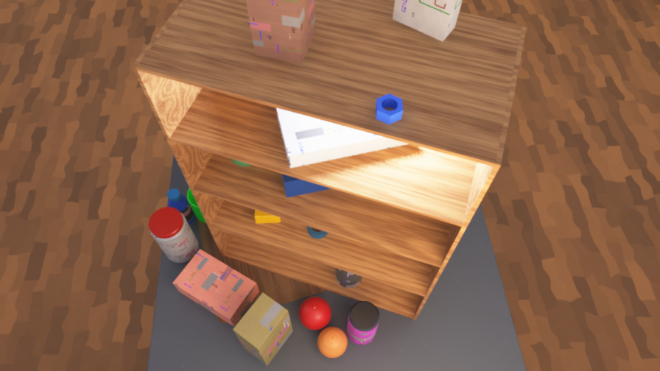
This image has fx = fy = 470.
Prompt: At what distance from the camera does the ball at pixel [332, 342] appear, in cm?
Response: 103.2cm.

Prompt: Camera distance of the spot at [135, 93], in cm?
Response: 255.1cm.

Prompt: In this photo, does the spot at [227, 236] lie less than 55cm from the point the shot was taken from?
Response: No.

